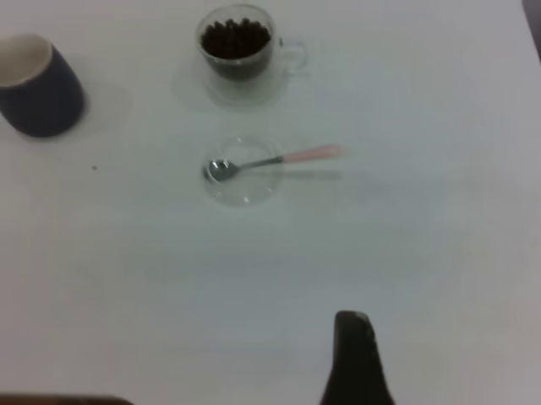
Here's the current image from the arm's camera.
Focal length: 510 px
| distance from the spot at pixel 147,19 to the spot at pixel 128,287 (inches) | 14.7 |
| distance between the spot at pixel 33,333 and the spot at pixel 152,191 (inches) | 7.1 |
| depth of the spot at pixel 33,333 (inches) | 19.3 |
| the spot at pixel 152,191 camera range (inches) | 21.8 |
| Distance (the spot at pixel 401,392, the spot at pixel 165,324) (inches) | 8.6 |
